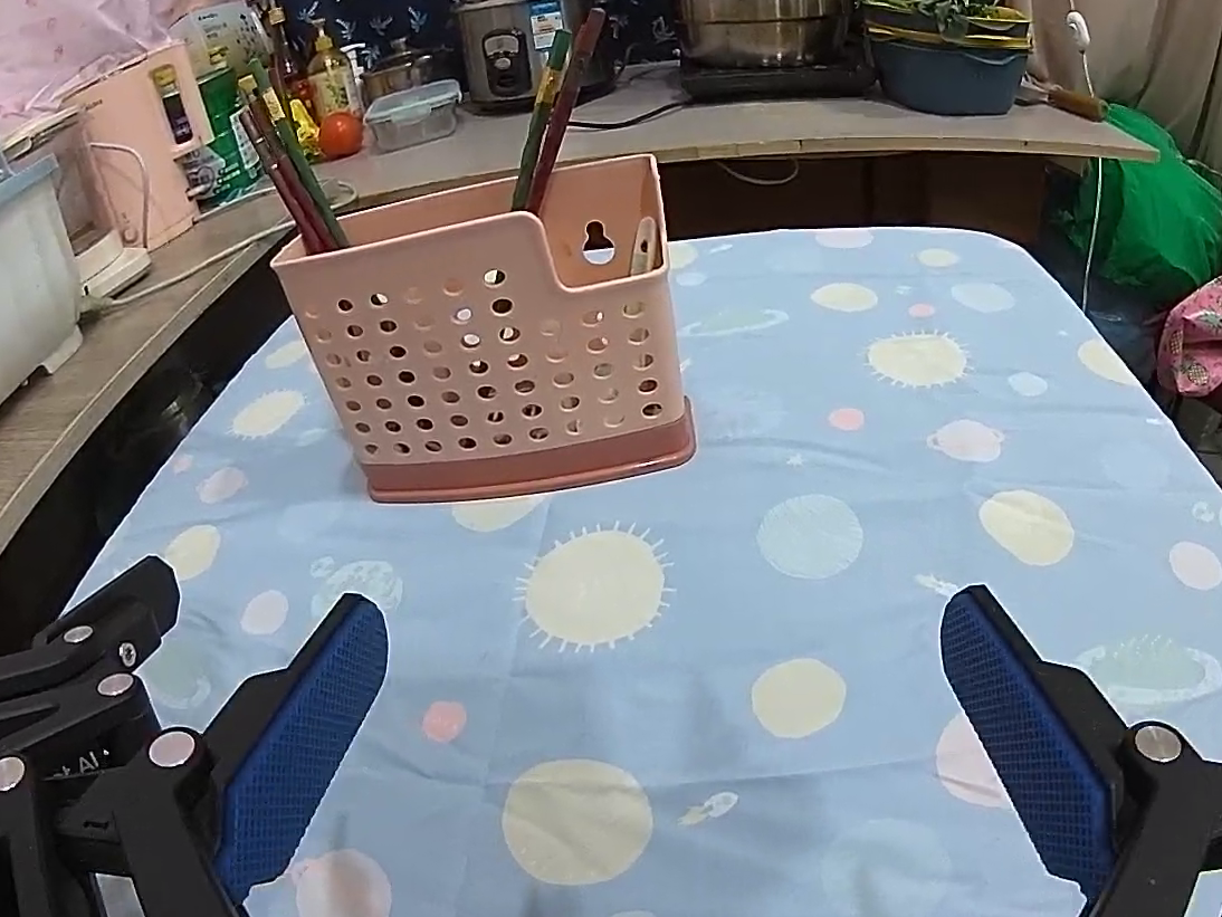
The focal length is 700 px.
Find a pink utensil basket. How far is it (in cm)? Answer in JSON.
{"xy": [490, 351], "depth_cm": 31.1}
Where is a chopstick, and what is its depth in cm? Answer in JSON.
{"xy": [595, 18], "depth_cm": 28.0}
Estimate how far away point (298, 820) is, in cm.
6.7
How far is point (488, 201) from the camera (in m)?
0.330
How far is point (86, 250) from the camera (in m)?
0.544
